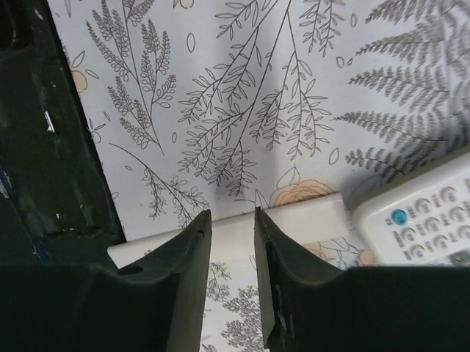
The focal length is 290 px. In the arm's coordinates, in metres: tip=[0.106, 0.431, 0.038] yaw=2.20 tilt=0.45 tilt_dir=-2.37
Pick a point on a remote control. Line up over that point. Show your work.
Remote control: at (413, 221)
Spot straight below the gripper: (235, 199)
Error right in the image ≈ 0.088 m
Error up in the image ≈ 0.004 m
Image right, in the arm's axes = (cos(yaw), sin(yaw)) = (cos(2.20), sin(2.20)) = (-0.589, 0.808)
Image up, in the arm's axes = (-sin(yaw), cos(yaw)) = (-0.808, -0.589)
Move = error right × image right + error up × image up = 0.088 × (-0.589, 0.808) + 0.004 × (-0.808, -0.589) = (-0.055, 0.069) m
Target = tip + move = (0.106, 0.431) + (-0.055, 0.069) = (0.051, 0.500) m
Distance to move = √((-0.055)² + 0.069²) = 0.088 m
Lined up before moving (within 0.02 m)? 0.088 ≥ 0.02, so no
